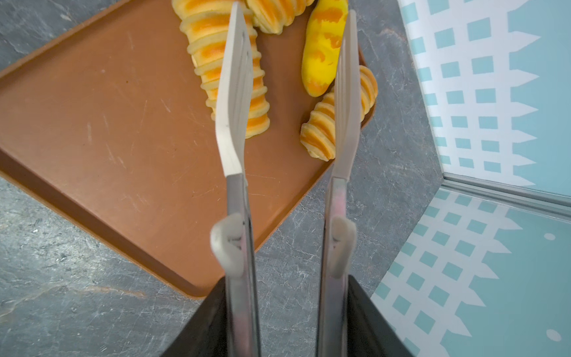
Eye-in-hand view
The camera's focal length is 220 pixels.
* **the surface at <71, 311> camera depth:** 22.2 cm
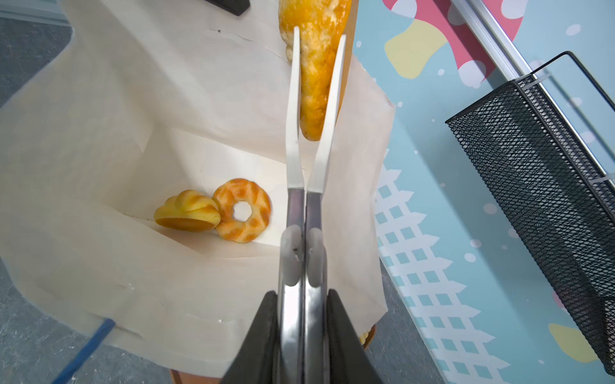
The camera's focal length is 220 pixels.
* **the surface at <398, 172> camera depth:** 56.1 cm
